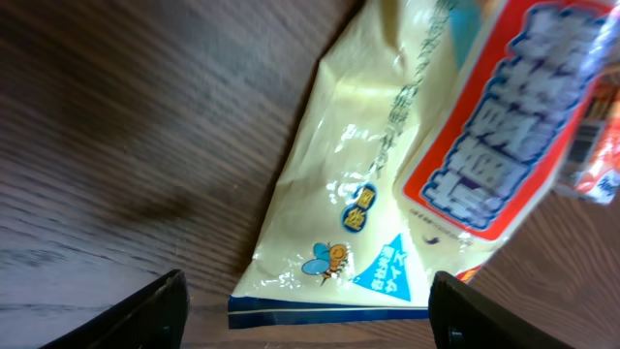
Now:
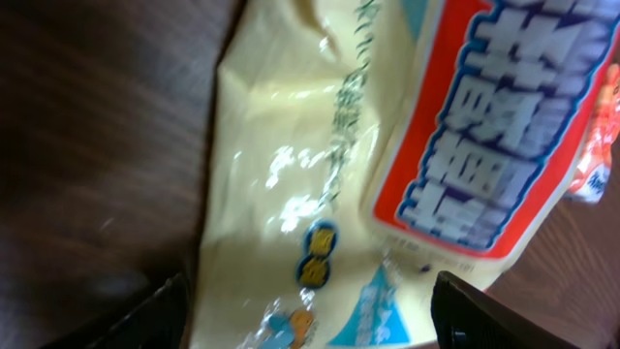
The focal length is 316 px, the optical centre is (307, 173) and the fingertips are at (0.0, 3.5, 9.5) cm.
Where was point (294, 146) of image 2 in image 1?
[359, 126]
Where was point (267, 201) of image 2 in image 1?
[334, 159]
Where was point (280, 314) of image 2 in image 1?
[325, 243]
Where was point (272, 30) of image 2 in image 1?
[365, 44]
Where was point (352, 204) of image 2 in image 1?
[390, 176]
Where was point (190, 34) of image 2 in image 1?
[305, 40]
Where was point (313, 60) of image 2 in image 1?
[387, 69]
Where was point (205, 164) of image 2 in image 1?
[295, 126]
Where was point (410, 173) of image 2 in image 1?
[436, 163]
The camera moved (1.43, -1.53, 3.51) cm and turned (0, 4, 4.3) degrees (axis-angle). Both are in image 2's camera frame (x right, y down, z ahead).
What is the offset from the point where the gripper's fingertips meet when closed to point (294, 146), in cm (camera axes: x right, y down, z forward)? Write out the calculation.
In image 1: (359, 126)
Lens distortion: small
With the camera's turn undone = (359, 126) rotated by (0, -4, -4.3) degrees = (333, 123)
Shift in x = 333 - 294 = 39 px
Pixels from centre = 333 - 307 = 26 px
Depth = (focal length * move right - pixels from centre * move ahead) / shift = (316 * 1.43 - 26 * 3.51) / 39 = (451.88 - 91.26) / 39 = 360.62 / 39 = 9.2 cm
Right of the camera = (x - centre x) * depth / focal length = (294 - 307) * 9.2 / 316 = -0.4 cm
Down from the camera = (y - centre y) * depth / focal length = (146 - 173) * 9.2 / 316 = -0.8 cm
From the fingertips = (right, down, depth) - fingertips = (-0.4, -0.8, 9.2) - (0.0, 3.5, 9.5) = (-0.4, -4.3, -0.3) cm
Between the fingers? no
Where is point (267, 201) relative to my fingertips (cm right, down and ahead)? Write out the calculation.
In image 1: (334, 159)
Lens distortion: small
With the camera's turn undone = (334, 159) rotated by (0, -4, -4.3) degrees = (311, 158)
Shift in x = 311 - 267 = 44 px
Pixels from centre = 311 - 307 = 4 px
Depth = (focal length * move right - pixels from centre * move ahead) / shift = (316 * 1.43 - 4 * 3.51) / 44 = (451.88 - 14.04) / 44 = 437.84 / 44 = 10.0 cm
Right of the camera = (x - centre x) * depth / focal length = (267 - 307) * 10.0 / 316 = -1.3 cm
Down from the camera = (y - centre y) * depth / focal length = (201 - 173) * 10.0 / 316 = 0.9 cm
From the fingertips = (right, down, depth) - fingertips = (-1.3, 0.9, 10.0) - (0.0, 3.5, 9.5) = (-1.3, -2.6, 0.5) cm
Between the fingers? no
